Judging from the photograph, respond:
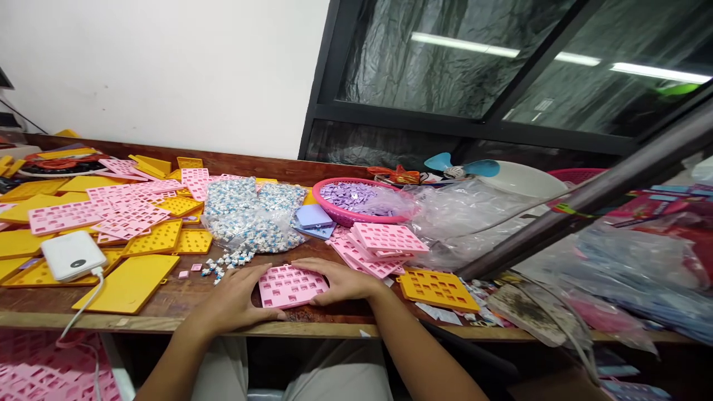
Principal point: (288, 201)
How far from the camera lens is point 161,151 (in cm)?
75.2

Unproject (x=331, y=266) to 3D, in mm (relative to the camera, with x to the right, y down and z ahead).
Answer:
(83, 167, 342)

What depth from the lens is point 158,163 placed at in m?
0.74

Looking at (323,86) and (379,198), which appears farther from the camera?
(323,86)

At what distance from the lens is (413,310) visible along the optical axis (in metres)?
0.36

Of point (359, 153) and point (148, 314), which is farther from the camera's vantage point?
point (359, 153)

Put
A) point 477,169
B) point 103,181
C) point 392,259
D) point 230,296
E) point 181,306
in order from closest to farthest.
point 230,296 < point 181,306 < point 392,259 < point 103,181 < point 477,169

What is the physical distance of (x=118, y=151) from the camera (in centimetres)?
73.6

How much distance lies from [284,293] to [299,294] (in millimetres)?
28

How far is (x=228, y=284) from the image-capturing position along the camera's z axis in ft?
1.00

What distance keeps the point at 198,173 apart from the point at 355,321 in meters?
0.79

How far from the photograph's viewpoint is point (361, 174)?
83.6cm

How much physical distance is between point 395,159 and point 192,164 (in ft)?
3.38

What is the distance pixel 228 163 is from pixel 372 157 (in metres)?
0.72

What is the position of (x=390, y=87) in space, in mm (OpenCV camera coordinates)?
(430, -632, 740)

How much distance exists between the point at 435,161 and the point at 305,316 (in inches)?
36.96

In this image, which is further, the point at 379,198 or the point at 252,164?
the point at 252,164

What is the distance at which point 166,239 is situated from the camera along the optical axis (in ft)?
1.45

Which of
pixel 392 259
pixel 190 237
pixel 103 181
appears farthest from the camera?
pixel 103 181

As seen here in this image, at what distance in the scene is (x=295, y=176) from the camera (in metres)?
0.83

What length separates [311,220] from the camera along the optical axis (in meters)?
0.54

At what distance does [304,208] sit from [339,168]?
342 mm

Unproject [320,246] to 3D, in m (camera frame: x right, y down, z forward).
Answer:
(0.091, 0.172, 0.503)
